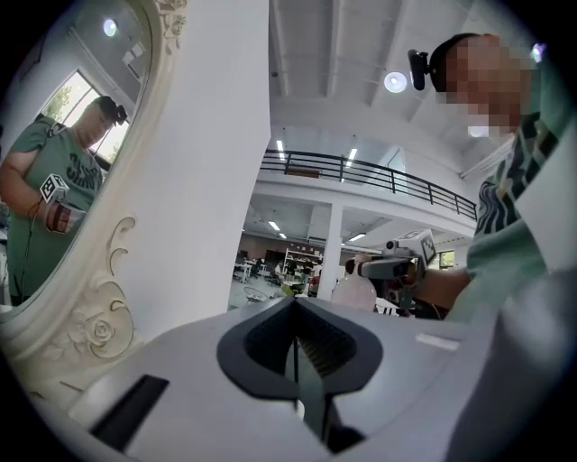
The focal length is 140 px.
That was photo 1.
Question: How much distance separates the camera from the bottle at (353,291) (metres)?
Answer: 0.20 m.

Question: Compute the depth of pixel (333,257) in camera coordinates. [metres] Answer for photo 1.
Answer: 2.48 m.

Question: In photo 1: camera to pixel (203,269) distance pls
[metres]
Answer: 0.47 m.

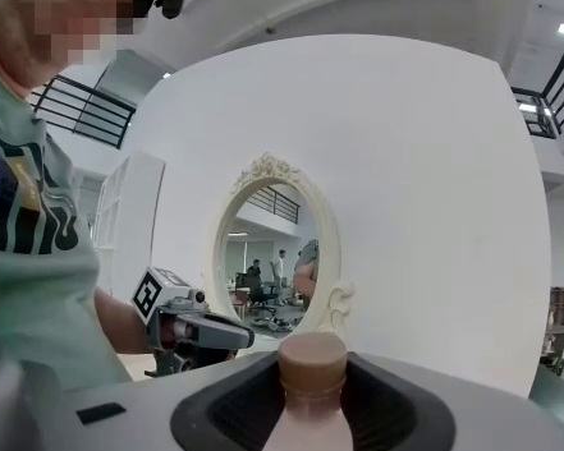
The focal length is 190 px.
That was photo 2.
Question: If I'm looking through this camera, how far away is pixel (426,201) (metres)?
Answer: 0.44 m.

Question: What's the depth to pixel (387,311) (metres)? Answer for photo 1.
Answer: 1.57 m.

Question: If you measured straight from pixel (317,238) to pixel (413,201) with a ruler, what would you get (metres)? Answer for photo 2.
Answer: 0.30 m.

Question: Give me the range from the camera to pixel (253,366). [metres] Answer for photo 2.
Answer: 0.08 m.

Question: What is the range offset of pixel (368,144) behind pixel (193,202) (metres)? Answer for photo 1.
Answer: 3.49 m.

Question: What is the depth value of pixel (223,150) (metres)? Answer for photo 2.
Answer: 0.92 m.

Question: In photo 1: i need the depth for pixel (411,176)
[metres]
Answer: 2.86 m.

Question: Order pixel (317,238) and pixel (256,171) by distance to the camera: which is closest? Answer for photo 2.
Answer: Pixel (317,238).

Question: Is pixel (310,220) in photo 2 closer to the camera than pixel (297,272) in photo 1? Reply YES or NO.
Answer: YES.

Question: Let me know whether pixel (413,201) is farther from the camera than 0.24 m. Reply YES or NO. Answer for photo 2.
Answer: YES.

